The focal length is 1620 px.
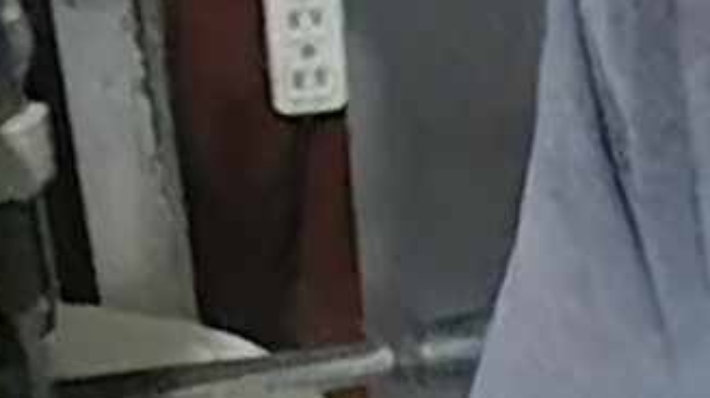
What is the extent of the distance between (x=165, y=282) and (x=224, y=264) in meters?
0.784

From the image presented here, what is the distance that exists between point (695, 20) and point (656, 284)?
0.041 m

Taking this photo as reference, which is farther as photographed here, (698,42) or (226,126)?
(226,126)

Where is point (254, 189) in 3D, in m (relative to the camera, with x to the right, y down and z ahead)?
(-0.059, -0.006, 0.952)

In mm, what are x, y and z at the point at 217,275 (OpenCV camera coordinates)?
(-79, 44, 938)

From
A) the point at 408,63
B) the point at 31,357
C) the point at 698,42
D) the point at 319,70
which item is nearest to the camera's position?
the point at 698,42

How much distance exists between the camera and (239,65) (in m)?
0.928

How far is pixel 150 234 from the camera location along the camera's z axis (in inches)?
67.21

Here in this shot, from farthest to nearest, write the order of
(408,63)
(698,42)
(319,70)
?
(408,63) → (319,70) → (698,42)

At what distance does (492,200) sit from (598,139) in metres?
1.473

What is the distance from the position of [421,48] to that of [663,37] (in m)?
1.536

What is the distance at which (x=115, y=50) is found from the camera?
160.0 centimetres

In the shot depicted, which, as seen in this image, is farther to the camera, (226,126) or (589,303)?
(226,126)

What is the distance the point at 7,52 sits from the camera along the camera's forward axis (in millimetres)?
598

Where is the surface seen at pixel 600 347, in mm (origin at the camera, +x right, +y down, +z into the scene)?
(41, 25, 269)

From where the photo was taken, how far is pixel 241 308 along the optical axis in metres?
0.925

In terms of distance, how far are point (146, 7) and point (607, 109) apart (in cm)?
146.4

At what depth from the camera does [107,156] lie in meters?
1.599

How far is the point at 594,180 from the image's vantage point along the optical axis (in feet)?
0.860

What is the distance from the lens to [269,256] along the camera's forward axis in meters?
0.954

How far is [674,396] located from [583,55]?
0.057 m

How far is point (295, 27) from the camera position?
0.903m
